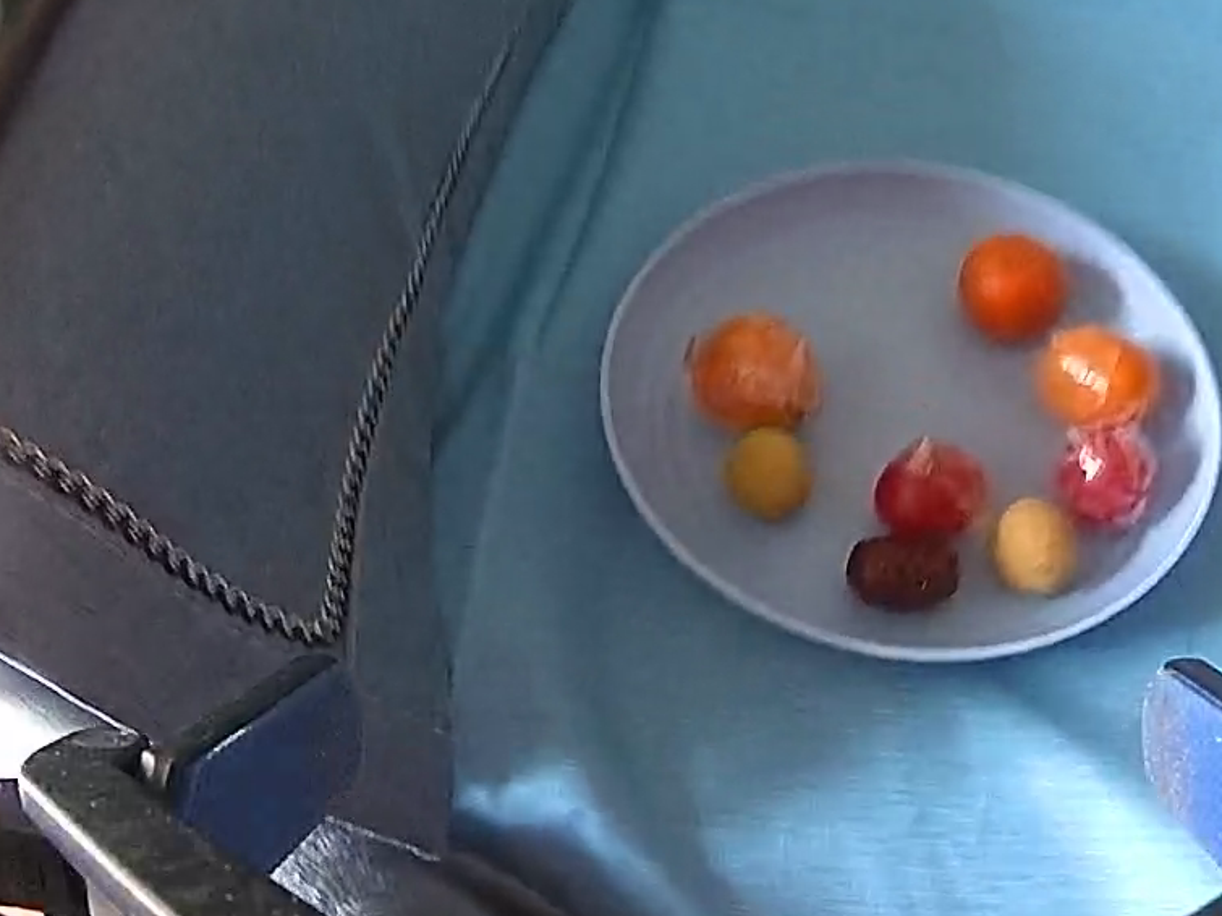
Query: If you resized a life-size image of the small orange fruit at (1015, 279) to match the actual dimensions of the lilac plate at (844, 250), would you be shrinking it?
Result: no
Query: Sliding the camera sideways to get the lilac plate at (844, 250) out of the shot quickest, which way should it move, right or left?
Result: left
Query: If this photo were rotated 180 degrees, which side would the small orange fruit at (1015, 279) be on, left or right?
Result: left
